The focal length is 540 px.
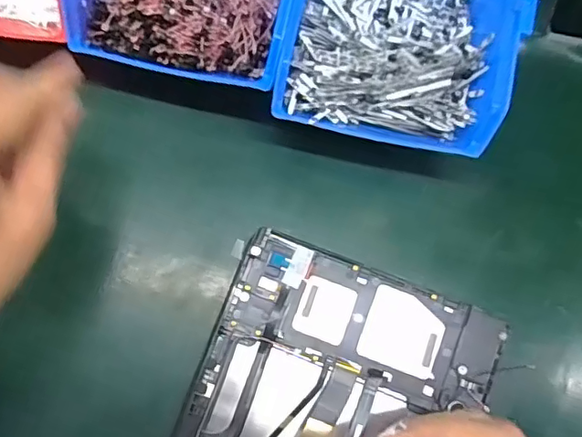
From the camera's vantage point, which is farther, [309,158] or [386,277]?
[309,158]

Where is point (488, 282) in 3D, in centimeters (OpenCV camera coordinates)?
(12.1, 4.2, 35.2)

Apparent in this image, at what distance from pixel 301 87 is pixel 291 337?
0.479ft

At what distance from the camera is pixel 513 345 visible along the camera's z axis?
346 millimetres

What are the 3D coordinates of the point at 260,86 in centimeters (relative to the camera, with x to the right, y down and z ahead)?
(-1.9, -7.2, 31.2)

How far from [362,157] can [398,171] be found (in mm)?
25

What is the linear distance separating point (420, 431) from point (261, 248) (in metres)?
0.13

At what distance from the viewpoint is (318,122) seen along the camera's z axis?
314mm

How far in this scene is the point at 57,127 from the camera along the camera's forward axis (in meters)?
0.25

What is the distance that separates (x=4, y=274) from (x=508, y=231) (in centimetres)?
29.6

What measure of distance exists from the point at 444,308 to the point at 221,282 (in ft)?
0.42

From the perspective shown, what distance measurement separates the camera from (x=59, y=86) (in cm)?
25.4

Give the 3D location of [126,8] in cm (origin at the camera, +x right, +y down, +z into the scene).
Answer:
(-9.6, -11.9, 31.4)

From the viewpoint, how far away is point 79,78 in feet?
0.88

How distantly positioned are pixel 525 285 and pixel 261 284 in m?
0.17

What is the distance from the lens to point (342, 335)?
0.990 feet

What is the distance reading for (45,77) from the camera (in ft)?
0.83

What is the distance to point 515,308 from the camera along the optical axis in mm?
352

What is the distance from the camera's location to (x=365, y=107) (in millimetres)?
334

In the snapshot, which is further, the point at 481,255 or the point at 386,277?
the point at 481,255

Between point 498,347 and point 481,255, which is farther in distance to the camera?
point 481,255
